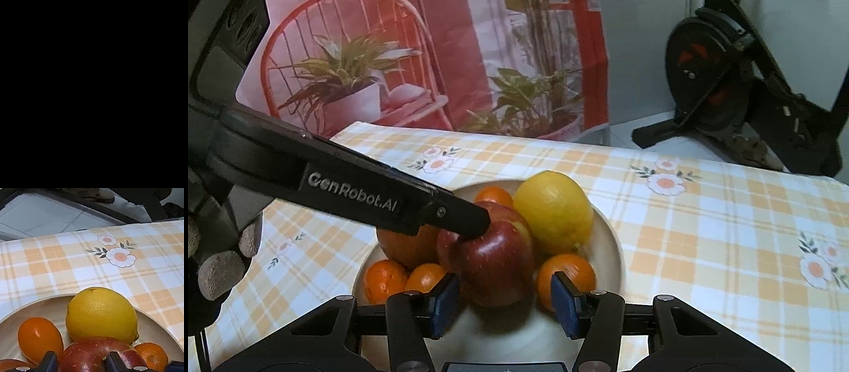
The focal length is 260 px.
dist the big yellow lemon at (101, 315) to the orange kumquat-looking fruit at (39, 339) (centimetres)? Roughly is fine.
roughly 5 centimeters
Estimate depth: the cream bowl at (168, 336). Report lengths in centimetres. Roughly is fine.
Roughly 23 centimeters from the viewpoint.
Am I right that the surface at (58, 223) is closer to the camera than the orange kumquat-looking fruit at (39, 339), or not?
No
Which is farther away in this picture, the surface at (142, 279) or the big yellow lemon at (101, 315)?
Probably the surface at (142, 279).
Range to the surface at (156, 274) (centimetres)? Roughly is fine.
About 33 centimeters from the camera.
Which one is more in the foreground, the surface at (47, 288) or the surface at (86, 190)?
the surface at (47, 288)
